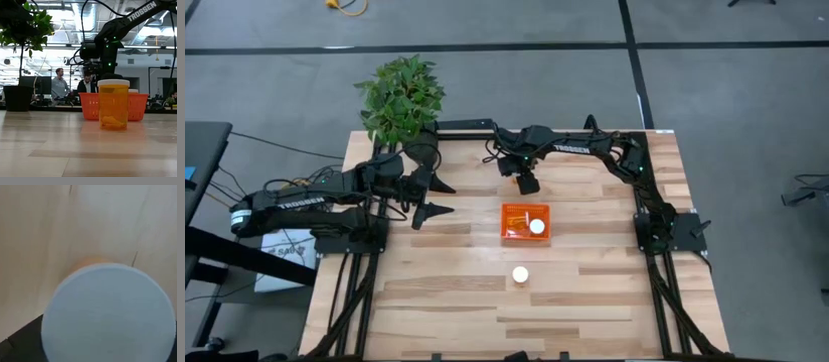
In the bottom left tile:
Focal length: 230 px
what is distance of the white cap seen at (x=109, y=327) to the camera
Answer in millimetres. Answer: approximately 79 millimetres
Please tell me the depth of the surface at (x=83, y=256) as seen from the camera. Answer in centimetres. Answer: approximately 14.1 centimetres
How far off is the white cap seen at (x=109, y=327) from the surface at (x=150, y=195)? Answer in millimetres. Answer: approximately 93 millimetres
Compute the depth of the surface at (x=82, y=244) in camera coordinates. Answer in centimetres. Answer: approximately 13.9 centimetres
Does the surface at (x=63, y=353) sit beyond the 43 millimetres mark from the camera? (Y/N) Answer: Y
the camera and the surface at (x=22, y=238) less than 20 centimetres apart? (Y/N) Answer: Y
